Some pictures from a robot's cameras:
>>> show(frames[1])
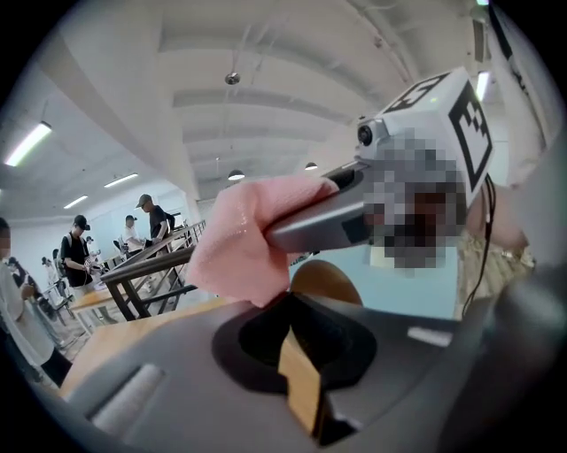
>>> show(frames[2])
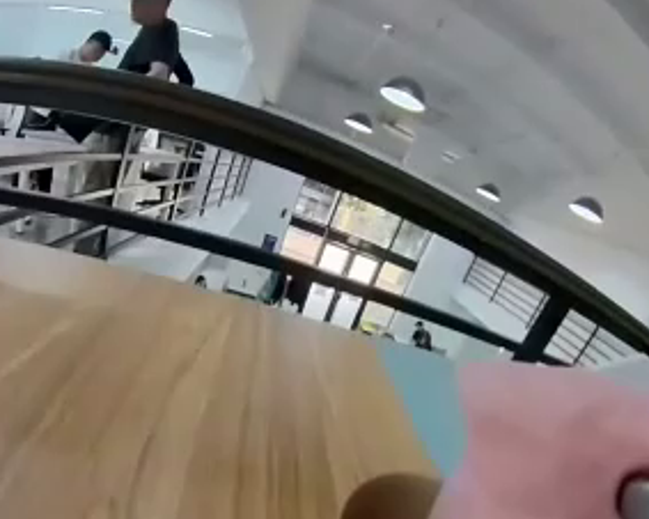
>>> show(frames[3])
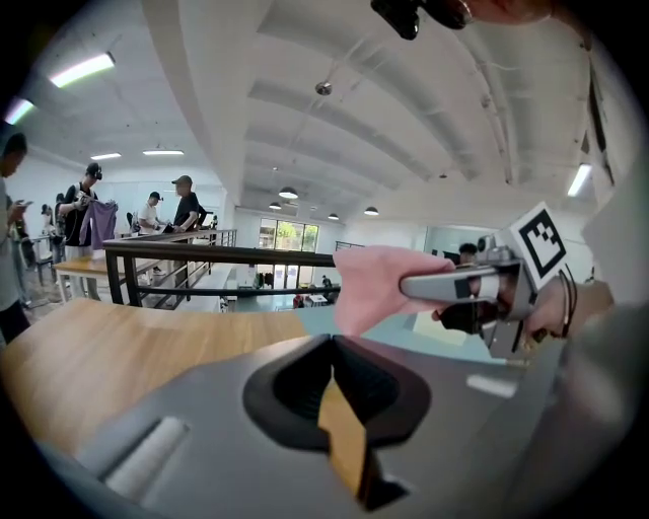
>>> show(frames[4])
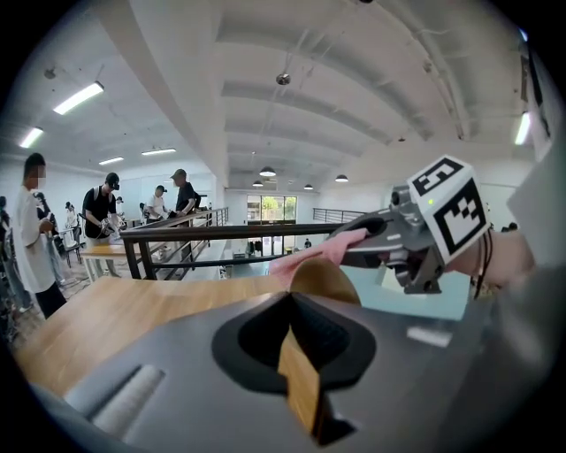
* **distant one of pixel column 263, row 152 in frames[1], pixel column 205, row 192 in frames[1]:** pixel column 205, row 192 in frames[1]
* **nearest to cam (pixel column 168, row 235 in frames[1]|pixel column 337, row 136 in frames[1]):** pixel column 168, row 235 in frames[1]
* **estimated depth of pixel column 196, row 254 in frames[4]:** 220 centimeters
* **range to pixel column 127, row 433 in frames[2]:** 21 centimeters
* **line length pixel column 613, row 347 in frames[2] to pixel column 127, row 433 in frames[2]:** 629 centimeters
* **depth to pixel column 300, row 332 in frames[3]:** 57 centimeters
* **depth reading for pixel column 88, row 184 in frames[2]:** 183 centimeters
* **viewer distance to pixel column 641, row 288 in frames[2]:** 449 centimeters
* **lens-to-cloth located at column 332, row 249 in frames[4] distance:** 16 centimeters
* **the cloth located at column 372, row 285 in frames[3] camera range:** 18 centimeters
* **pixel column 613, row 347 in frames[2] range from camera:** 427 centimeters
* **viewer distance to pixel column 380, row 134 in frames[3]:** 299 centimeters
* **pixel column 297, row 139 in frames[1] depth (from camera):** 489 centimeters
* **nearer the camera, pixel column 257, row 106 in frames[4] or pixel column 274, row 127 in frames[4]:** pixel column 257, row 106 in frames[4]
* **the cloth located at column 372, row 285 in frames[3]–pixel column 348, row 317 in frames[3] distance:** 6 centimeters
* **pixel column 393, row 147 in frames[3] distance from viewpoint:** 340 centimeters
